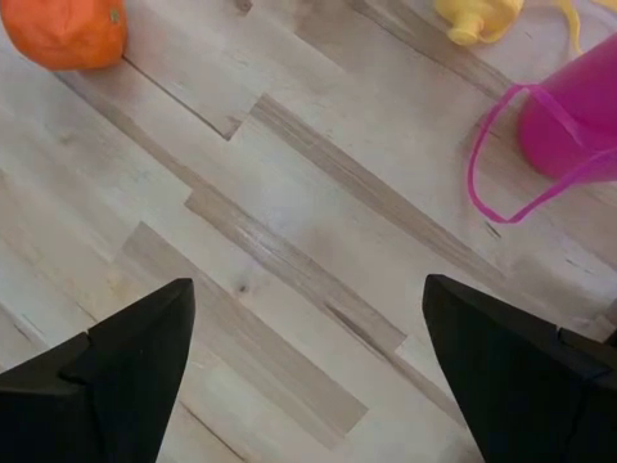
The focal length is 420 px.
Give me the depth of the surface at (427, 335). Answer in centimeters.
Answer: 29.3 cm
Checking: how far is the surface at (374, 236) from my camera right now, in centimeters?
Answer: 29.2 cm
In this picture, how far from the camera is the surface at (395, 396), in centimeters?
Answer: 29.8 cm
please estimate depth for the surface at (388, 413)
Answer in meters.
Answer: 0.299 m
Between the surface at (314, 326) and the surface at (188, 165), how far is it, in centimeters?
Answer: 14.8 cm
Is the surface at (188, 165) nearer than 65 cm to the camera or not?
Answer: yes
